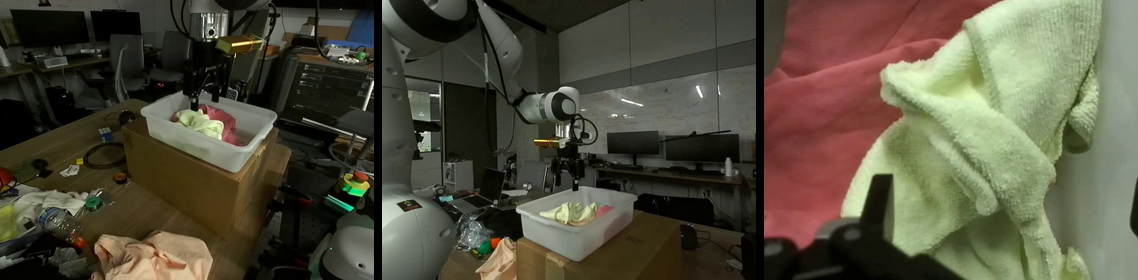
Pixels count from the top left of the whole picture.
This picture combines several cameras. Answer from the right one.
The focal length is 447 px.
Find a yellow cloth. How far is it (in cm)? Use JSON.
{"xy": [1007, 114], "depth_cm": 21.3}
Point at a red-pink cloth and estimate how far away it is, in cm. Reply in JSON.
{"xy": [783, 151], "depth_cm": 26.1}
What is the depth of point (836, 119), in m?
0.26
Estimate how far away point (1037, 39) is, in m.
0.21
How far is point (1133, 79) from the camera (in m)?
0.21
